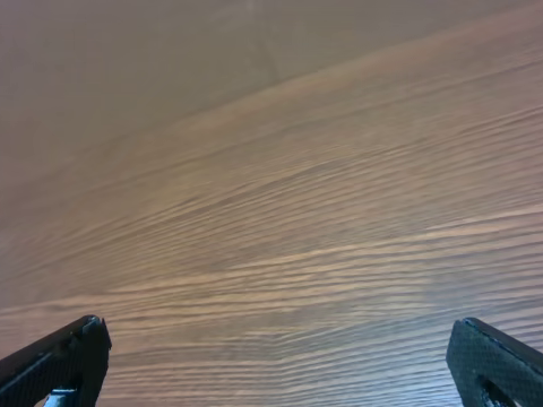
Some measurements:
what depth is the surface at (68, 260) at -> I'd say 0.450 meters.
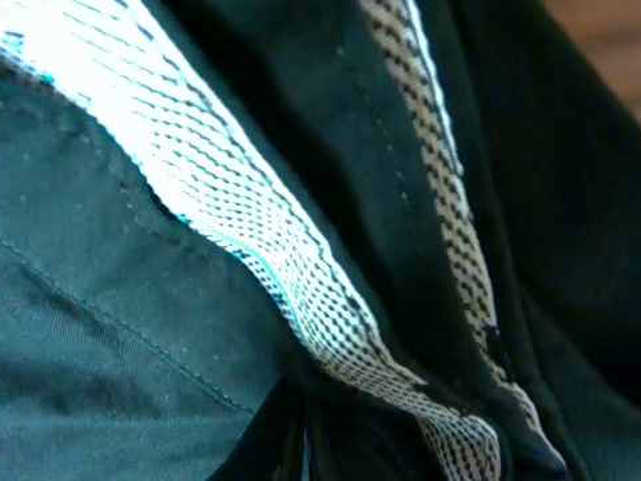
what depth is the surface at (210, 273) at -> I'd say 0.095 meters.
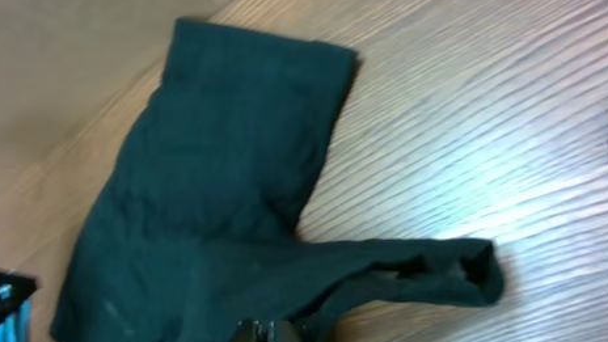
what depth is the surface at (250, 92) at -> I'd say 0.496 meters.
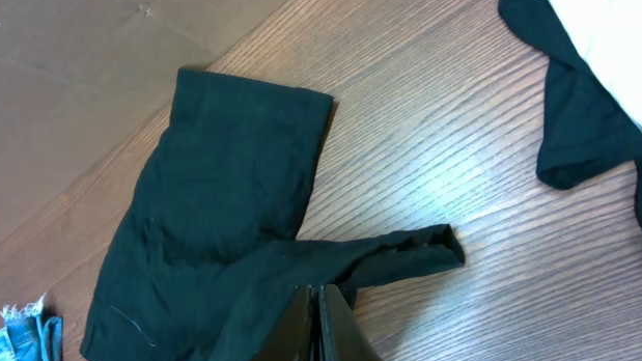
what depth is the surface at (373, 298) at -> I'd say 0.369 meters.
